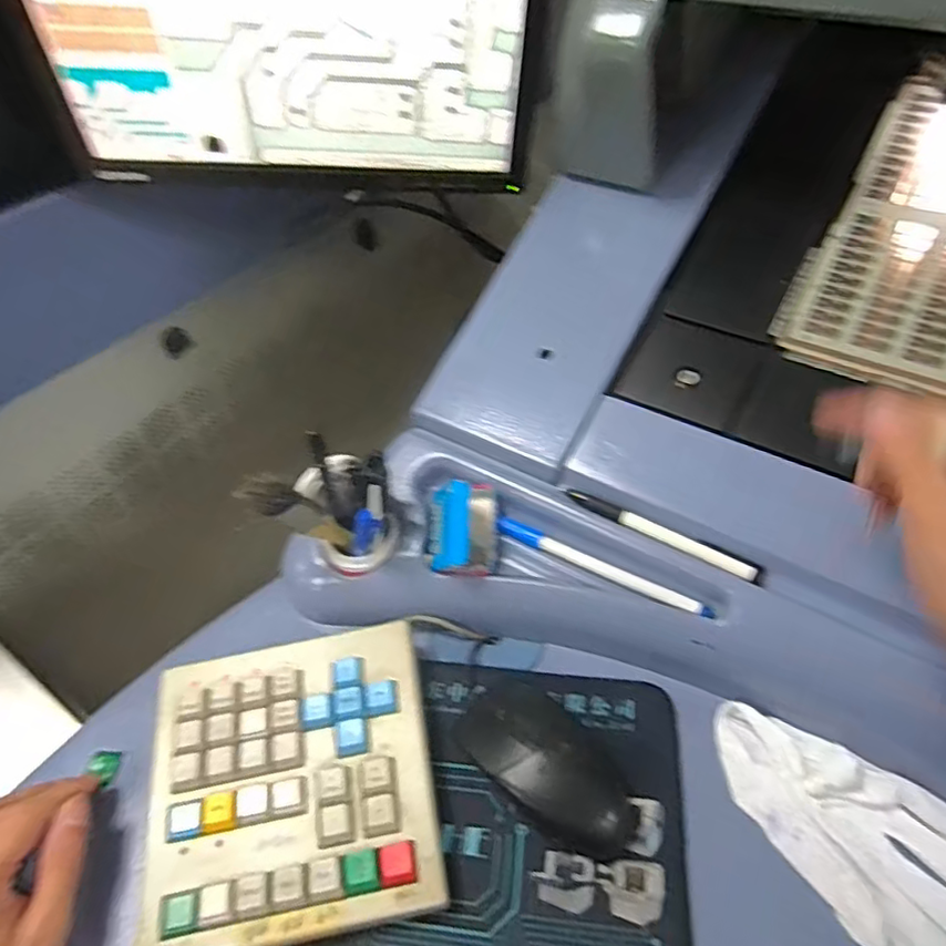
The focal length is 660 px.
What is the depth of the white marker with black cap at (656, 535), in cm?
42.2
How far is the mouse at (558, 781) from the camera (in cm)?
38.5
